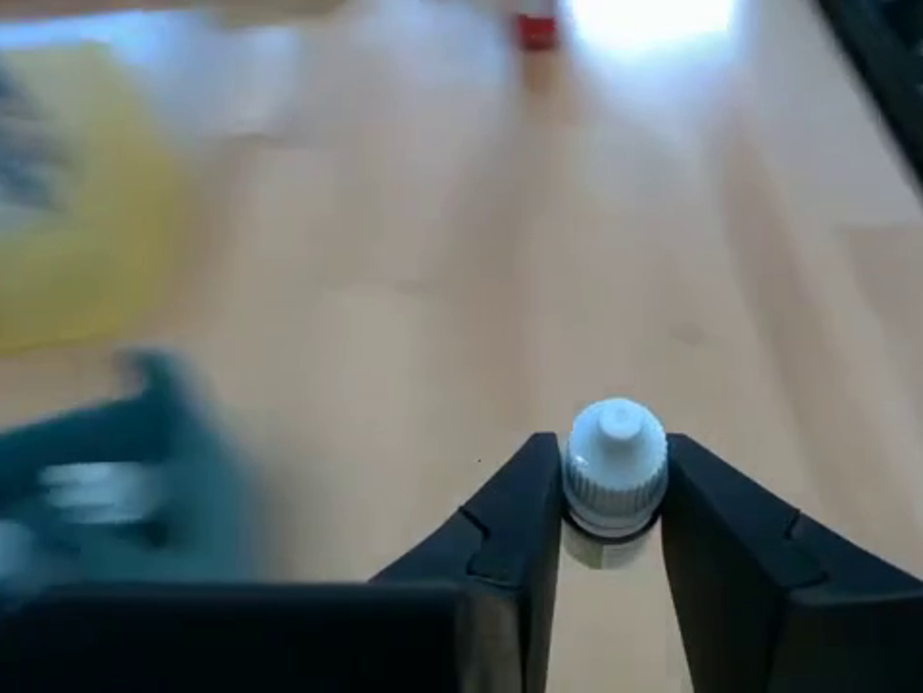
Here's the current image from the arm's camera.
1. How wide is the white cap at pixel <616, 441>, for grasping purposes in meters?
0.015
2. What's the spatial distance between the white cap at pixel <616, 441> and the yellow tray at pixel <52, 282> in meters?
0.268
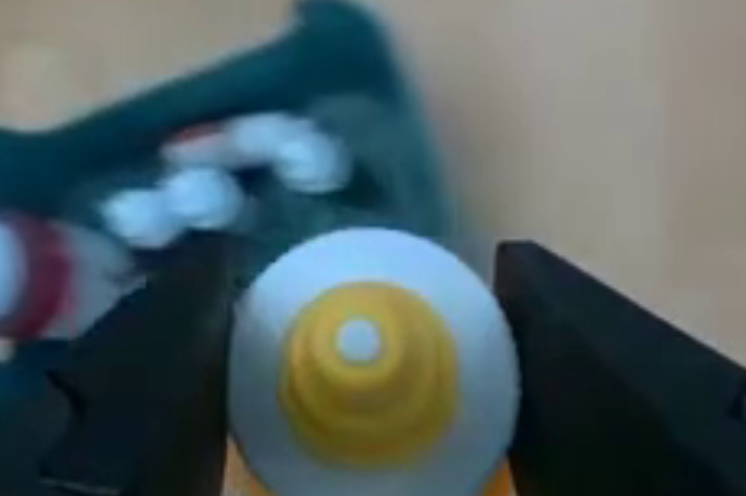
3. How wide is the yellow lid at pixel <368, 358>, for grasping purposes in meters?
0.014
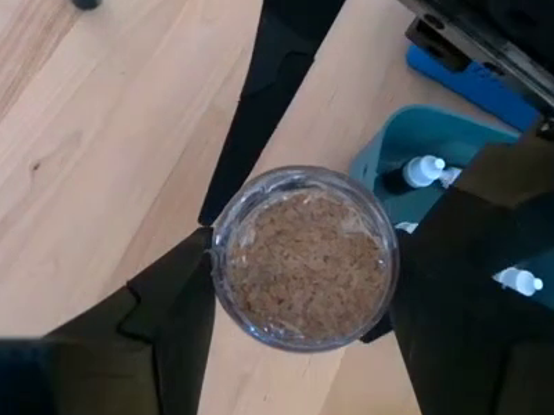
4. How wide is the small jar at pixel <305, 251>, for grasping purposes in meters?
0.036
